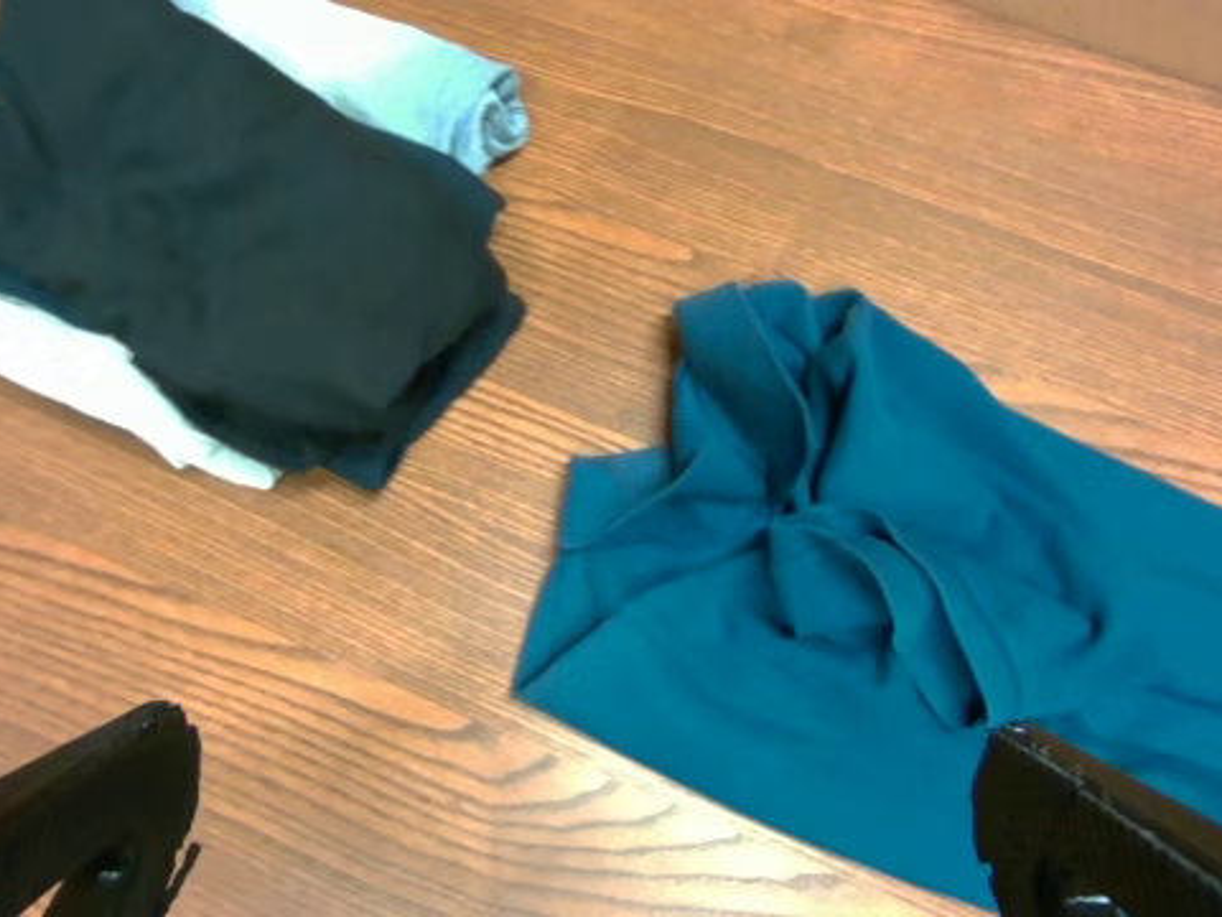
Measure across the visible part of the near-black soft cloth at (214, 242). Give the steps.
Physical span ≈ 15.2 cm
Edge pixels: (144, 370), (300, 89)
Apparent span = sqrt((300 - 144)^2 + (370 - 89)^2) = 321 px
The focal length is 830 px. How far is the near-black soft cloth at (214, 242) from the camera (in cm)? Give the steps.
Distance from the camera = focal length * physical span / apparent span = 830 * 15.2 / 321 = 39.3 cm
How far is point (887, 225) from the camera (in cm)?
49.2
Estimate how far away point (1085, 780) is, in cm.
7.7
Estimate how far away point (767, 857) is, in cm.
37.9
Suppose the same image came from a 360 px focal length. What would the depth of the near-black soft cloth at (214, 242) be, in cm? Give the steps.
Distance from the camera = focal length * physical span / apparent span = 360 * 15.2 / 321 = 17.0 cm
